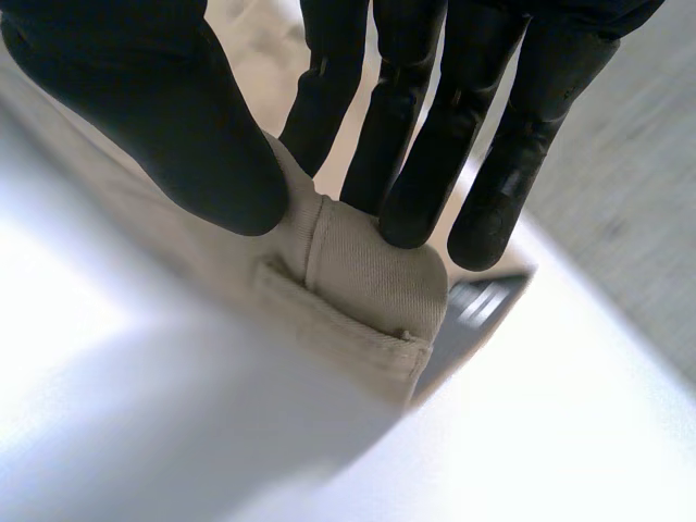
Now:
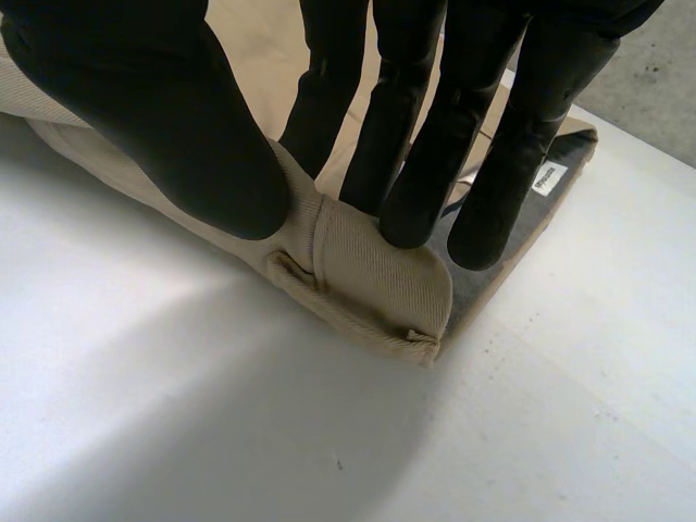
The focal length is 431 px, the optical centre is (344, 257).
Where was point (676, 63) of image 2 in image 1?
[635, 229]
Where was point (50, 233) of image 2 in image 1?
out of view
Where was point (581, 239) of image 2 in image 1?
[469, 420]
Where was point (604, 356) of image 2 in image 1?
out of view
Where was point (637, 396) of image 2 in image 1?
out of view
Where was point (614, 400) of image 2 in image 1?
out of view
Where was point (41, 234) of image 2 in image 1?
out of view
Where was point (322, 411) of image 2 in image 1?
out of view
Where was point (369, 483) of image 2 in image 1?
out of view
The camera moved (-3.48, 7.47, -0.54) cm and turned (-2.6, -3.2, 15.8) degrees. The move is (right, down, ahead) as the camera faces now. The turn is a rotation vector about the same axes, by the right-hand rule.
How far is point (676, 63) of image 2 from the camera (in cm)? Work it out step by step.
In image 1: (635, 229)
Lens distortion: small
With the camera's turn undone = (635, 229) rotated by (2.6, 3.2, -15.8) degrees = (651, 122)
Disparity in y = 122 − 63 = 59 px
Pixels from centre = 122 − 257 = -135 px
Depth = (focal length × move down − pixels from centre × move ahead) ÷ disparity = (431 × 7.47 − (-135) × (-0.54)) ÷ 59 = (3219.57 − 72.9) ÷ 59 = 3146.67 ÷ 59 = 53.3 cm
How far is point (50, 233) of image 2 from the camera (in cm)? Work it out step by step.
In image 1: out of view, so can't triangulate
Depth ≈ 14.4 cm
